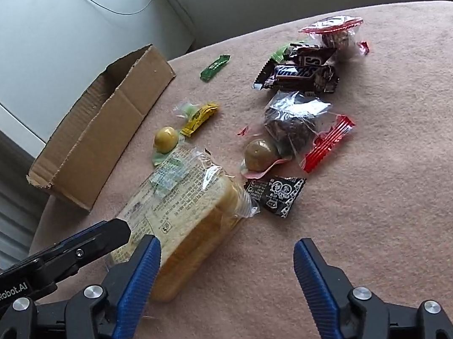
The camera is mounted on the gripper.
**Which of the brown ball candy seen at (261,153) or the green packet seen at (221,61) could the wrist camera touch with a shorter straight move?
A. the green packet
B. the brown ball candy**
B. the brown ball candy

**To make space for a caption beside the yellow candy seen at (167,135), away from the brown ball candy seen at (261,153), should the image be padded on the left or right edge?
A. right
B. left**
B. left

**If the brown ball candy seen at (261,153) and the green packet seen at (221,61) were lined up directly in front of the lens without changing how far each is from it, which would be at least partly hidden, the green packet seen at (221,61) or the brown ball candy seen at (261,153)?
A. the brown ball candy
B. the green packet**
B. the green packet

